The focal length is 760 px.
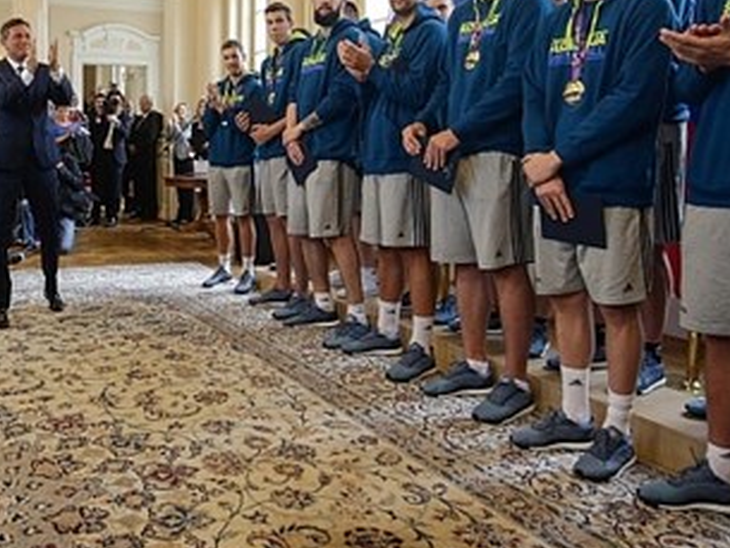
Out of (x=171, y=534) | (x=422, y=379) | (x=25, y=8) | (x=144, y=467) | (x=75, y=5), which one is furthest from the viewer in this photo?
(x=75, y=5)

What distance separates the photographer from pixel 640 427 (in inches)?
105

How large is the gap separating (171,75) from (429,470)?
8.97 m

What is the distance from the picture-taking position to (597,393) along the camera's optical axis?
290 cm

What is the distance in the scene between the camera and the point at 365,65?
326 cm

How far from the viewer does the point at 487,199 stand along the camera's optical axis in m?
2.87

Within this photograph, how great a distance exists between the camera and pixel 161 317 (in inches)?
167

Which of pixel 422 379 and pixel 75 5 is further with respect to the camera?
pixel 75 5

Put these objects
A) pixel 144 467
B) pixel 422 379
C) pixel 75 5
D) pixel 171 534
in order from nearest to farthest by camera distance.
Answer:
pixel 171 534, pixel 144 467, pixel 422 379, pixel 75 5

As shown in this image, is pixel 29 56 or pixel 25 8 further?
pixel 25 8

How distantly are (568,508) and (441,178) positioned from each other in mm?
1231

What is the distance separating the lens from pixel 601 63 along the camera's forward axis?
7.89 feet

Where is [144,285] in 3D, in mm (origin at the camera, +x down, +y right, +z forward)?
(89, -1542, 5169)

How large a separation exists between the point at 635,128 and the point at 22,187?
305 cm

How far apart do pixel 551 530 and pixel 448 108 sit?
5.10 ft

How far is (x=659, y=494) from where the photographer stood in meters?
2.31

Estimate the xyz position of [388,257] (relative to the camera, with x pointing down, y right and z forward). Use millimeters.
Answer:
(-87, 86, 3630)

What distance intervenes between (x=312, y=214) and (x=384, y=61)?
921mm

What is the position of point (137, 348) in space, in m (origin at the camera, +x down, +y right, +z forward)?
(0.36, -1.09, 3.56)

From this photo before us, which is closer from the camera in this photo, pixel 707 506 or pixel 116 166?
pixel 707 506

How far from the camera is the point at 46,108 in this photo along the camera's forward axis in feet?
12.6

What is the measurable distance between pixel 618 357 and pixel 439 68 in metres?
1.34

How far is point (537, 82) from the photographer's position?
2633 mm
